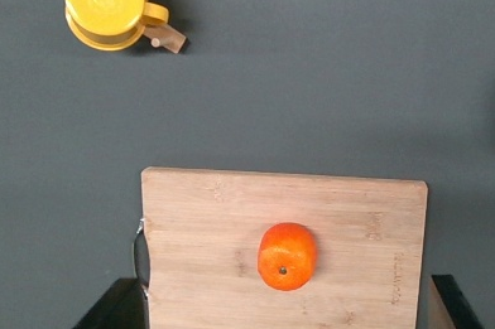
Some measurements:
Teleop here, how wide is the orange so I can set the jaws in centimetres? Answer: Somewhere near 6.3 cm.
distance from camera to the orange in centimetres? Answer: About 51.9 cm from the camera.
